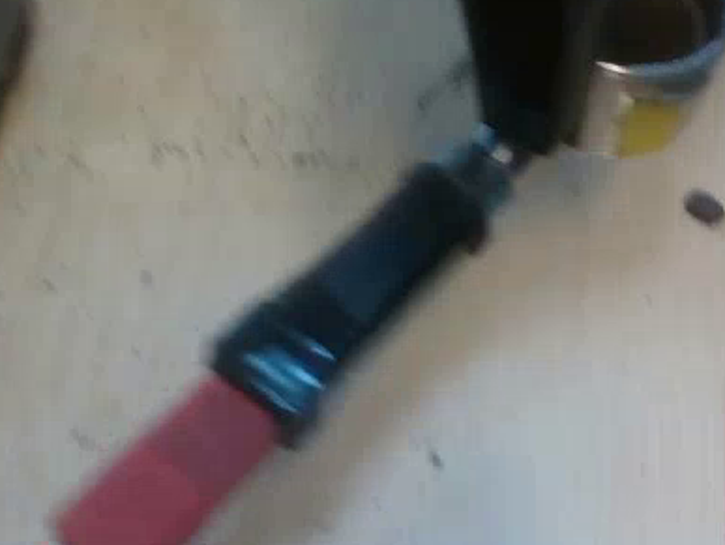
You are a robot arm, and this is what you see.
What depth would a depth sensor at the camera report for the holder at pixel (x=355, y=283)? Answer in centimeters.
Roughly 25.2 centimetres from the viewpoint.
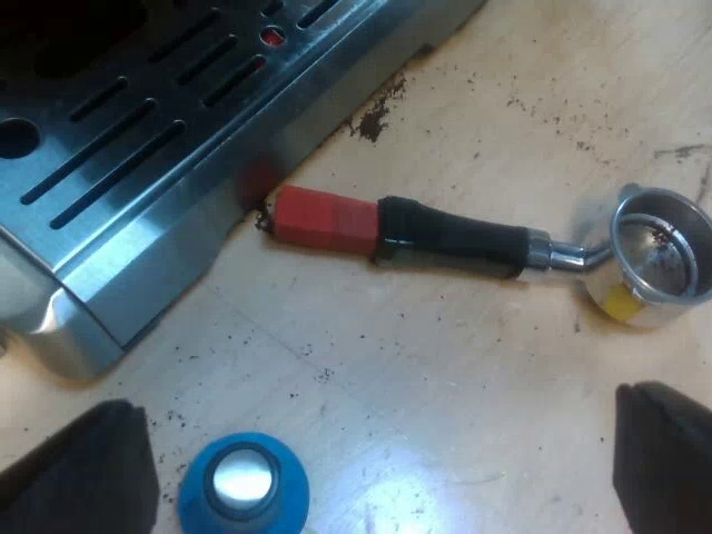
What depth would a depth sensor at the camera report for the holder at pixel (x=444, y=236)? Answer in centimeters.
Roughly 30.8 centimetres from the viewpoint.
